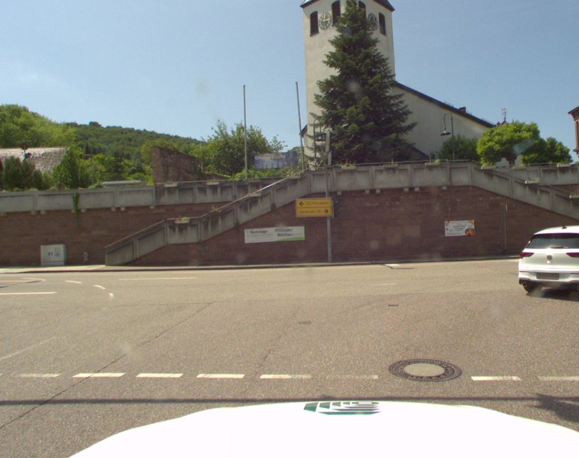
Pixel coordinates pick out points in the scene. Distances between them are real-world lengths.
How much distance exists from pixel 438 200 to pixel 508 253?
15.8 feet

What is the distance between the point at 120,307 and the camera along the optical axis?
10573mm

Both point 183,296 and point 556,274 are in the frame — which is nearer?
point 556,274

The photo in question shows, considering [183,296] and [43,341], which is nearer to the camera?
[43,341]

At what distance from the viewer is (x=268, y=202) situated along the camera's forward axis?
26.8m

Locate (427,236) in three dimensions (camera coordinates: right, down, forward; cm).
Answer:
(803, 42, 2575)

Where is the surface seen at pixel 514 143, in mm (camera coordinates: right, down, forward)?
(15346, -5719, 29718)

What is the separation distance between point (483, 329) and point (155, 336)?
4892mm

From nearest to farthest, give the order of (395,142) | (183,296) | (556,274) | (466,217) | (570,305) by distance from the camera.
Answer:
(570,305) < (556,274) < (183,296) < (466,217) < (395,142)

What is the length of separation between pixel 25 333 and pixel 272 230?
1927cm

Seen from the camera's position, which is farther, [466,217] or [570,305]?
[466,217]

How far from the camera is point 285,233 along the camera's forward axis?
2674cm

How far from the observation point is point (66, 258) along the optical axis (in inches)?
1224

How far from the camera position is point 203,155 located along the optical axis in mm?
48625

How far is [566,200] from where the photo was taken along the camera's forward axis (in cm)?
2463

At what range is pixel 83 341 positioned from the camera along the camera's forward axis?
23.1ft

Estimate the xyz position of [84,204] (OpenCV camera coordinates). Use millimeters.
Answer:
(-12774, -1529, 30697)

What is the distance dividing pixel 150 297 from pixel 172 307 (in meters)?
2.16

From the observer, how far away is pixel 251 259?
88.7ft

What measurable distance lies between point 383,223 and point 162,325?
19.8 metres

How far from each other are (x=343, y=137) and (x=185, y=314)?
24767 mm

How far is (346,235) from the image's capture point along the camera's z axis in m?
26.3

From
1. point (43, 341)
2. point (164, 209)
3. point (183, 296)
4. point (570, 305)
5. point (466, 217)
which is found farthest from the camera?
point (164, 209)
